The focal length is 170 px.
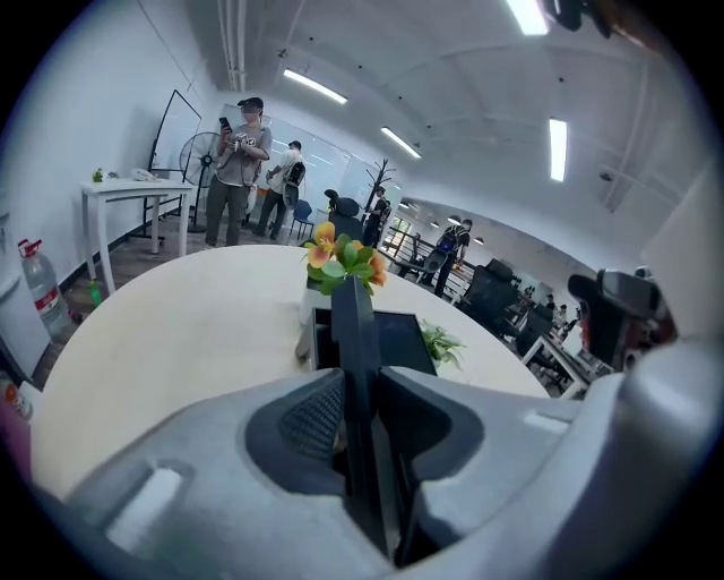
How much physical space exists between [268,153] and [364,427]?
2.046 meters

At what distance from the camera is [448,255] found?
2.688 m

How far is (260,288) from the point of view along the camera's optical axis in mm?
279

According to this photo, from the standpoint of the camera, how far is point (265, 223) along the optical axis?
2.800 m

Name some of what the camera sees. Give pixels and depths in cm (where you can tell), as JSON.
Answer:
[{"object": "orange flowers", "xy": [338, 254], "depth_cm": 19.6}, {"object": "telephone handset", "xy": [352, 330]}]

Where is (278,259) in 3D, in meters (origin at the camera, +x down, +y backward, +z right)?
(-0.069, -0.407, -0.211)

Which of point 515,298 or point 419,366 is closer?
point 419,366

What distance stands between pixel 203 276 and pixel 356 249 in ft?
0.881

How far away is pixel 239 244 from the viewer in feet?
7.050

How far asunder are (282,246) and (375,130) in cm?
511.9

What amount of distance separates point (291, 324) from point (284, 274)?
0.514 feet

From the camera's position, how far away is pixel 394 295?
1.751 feet

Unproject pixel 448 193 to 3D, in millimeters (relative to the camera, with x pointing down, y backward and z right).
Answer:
(-2571, -4041, 2369)

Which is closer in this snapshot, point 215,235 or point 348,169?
point 215,235

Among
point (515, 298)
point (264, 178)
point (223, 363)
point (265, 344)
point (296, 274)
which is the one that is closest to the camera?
point (223, 363)

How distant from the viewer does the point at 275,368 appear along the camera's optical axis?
0.167 meters

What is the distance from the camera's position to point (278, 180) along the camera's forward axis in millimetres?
2408

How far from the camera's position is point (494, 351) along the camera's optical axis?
42.9 centimetres
